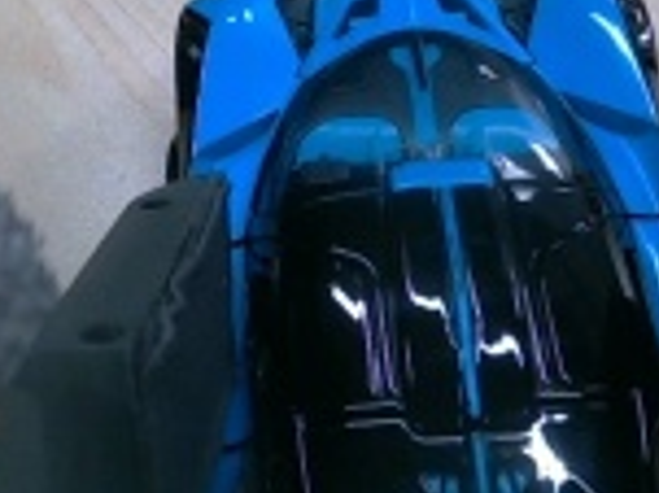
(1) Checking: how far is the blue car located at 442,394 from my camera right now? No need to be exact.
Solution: It's about 0.08 metres away.
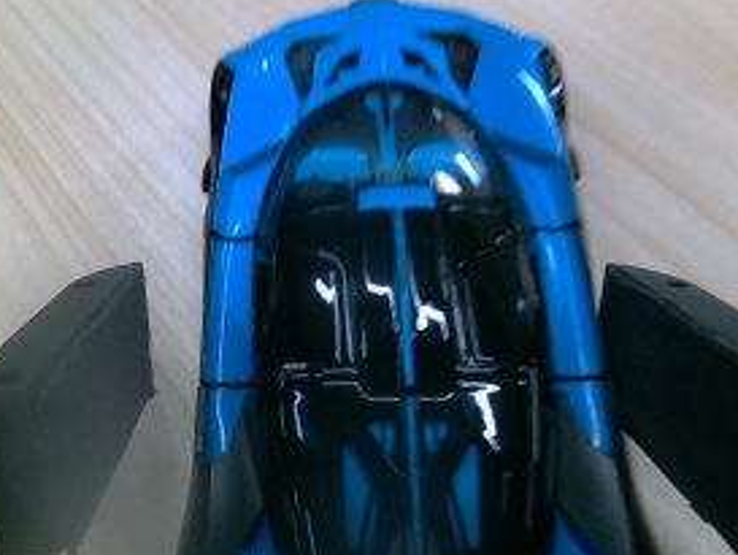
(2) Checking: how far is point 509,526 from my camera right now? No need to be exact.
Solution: It's about 0.07 metres away.
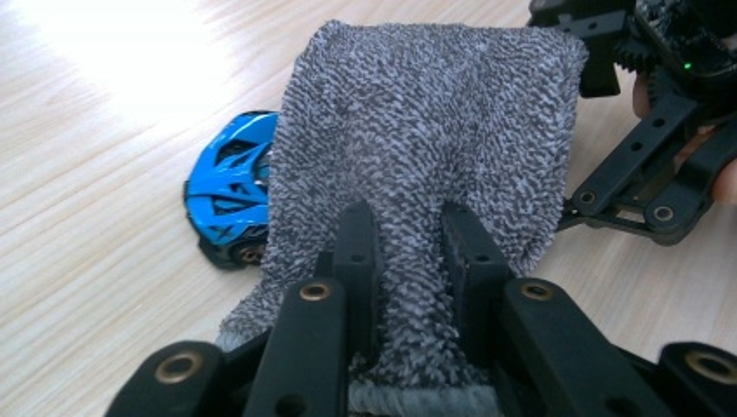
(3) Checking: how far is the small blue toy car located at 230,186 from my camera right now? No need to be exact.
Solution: It's about 0.16 metres away.
